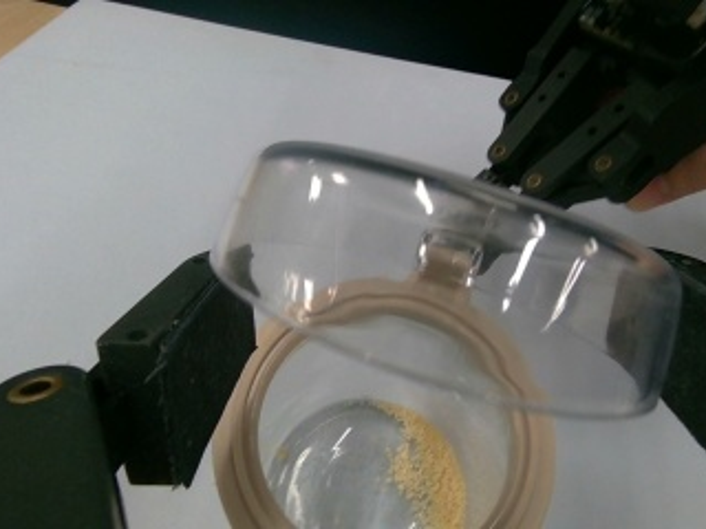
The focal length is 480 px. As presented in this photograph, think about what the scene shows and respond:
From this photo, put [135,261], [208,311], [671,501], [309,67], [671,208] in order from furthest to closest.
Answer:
[309,67] > [671,208] > [135,261] > [671,501] > [208,311]

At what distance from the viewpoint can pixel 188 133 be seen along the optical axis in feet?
1.012

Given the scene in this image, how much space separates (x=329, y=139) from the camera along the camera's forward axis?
311 millimetres

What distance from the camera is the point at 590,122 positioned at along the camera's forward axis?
14.9 centimetres

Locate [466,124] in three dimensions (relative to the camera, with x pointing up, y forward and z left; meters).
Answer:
(0.097, 0.326, -0.079)

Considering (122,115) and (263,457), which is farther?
(122,115)

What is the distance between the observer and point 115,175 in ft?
0.932

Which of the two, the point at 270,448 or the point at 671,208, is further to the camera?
the point at 671,208

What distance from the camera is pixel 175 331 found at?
7.5cm

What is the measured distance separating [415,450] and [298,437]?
0.049 m

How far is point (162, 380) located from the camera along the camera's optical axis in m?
0.071

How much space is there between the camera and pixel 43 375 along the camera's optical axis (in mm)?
70

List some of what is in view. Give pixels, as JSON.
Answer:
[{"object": "beige rim ring", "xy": [241, 441]}]

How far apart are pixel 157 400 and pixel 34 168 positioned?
273 mm

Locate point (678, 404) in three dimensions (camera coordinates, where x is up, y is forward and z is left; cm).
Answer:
(-2.6, 8.3, -5.9)

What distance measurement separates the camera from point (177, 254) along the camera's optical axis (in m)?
0.253

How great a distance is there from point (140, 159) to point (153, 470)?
0.256 meters
